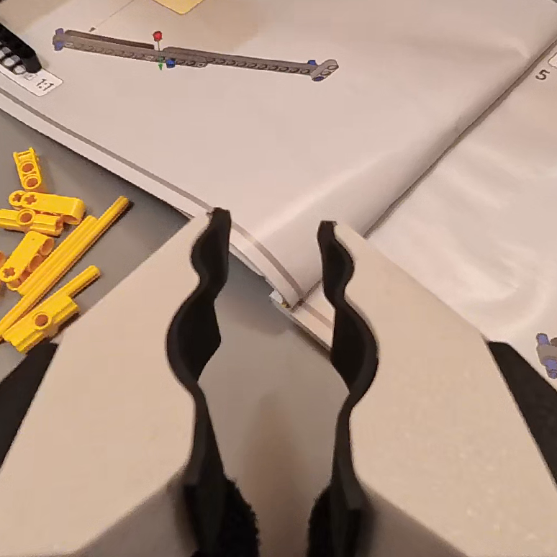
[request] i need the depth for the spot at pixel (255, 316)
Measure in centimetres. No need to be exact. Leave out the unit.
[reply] 21
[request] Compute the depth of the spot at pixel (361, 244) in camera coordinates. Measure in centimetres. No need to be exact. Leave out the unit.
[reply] 12
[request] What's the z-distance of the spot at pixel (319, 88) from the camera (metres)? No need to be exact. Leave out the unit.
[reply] 0.24
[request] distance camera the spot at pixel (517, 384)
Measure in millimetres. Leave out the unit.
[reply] 86
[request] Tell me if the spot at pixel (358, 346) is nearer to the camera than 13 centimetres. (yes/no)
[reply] Yes
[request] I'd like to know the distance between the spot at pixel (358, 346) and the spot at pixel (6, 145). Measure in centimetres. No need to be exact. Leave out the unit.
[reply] 21
